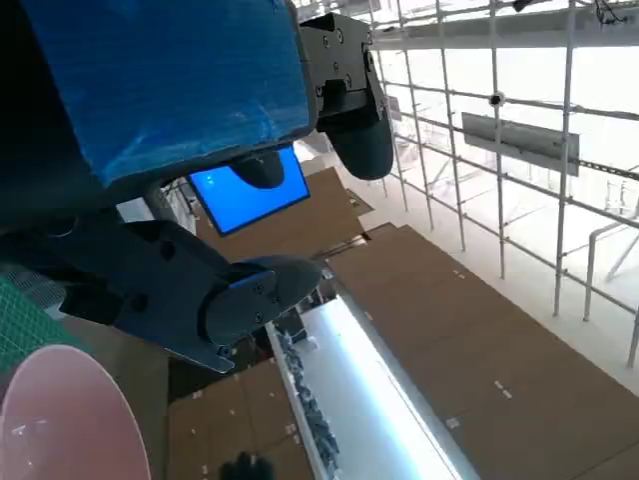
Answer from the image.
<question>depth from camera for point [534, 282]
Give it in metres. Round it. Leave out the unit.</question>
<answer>3.4</answer>
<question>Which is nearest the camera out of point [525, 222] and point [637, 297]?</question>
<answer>point [637, 297]</answer>
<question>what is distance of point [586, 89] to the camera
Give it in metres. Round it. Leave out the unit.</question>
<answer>2.6</answer>
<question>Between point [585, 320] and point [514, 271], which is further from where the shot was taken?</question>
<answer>point [514, 271]</answer>
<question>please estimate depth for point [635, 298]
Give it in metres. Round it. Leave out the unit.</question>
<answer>2.7</answer>
